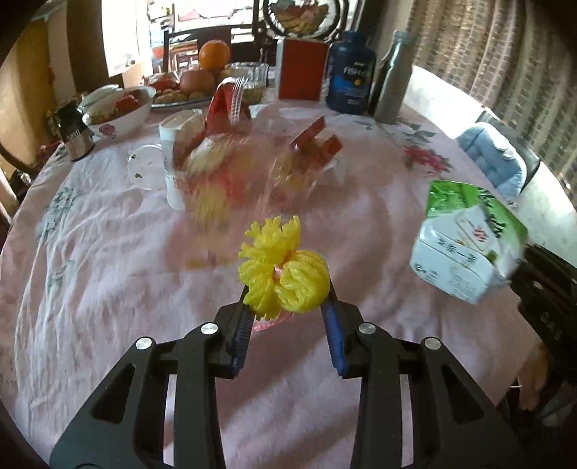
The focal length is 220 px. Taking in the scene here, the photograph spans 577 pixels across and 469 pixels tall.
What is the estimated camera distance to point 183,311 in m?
0.150

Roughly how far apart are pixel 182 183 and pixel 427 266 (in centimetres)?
20.9

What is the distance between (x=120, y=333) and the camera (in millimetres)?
127

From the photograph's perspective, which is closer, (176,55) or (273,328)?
(273,328)

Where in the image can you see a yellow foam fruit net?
[283,276]

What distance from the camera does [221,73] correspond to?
0.380 metres

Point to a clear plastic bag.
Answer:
[231,173]

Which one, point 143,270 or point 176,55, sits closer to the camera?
point 143,270

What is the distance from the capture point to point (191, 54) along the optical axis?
2543 millimetres

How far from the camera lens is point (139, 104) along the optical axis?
293 mm

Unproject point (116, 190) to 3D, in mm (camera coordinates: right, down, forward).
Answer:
(-219, -51, 216)

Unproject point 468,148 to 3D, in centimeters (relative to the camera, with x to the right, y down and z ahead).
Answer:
(88.8, -40.8, 77.3)

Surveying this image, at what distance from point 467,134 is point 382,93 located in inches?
32.69

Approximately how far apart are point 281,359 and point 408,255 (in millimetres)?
157

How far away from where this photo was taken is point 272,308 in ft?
0.307

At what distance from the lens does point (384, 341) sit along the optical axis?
6.8cm

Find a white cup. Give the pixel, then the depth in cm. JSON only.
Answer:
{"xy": [173, 159], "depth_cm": 17.0}

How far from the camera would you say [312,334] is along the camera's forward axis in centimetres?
14.8

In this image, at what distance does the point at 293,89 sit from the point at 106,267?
0.451 meters

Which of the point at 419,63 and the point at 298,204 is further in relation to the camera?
the point at 419,63
